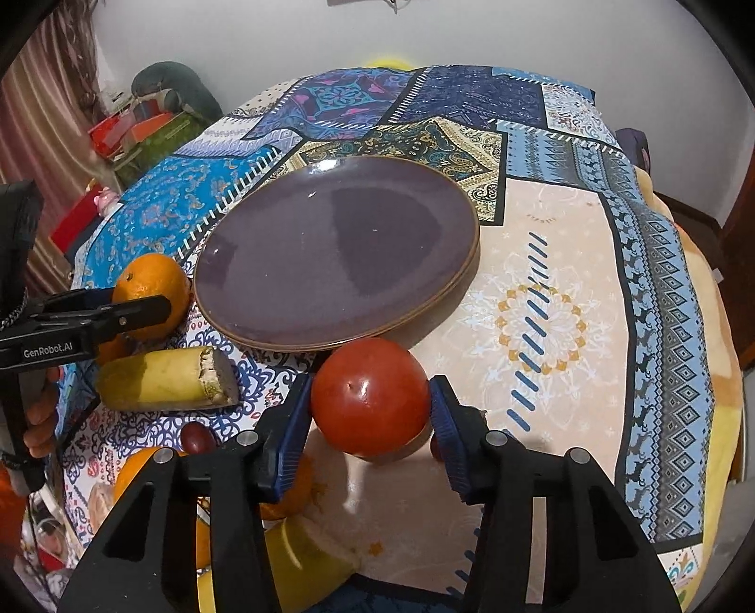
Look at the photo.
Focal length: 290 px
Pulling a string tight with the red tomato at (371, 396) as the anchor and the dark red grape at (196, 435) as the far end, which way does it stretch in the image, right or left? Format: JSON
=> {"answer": "left"}
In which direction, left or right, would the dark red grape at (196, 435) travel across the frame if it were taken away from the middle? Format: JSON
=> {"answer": "left"}
